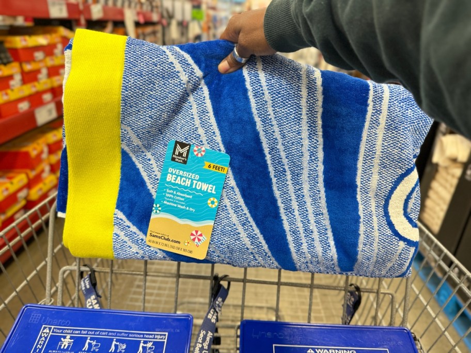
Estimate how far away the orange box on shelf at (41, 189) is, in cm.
157.1
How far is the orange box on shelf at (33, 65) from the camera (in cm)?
139.4
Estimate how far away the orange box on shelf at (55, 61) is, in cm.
155.3
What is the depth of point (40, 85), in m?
1.483
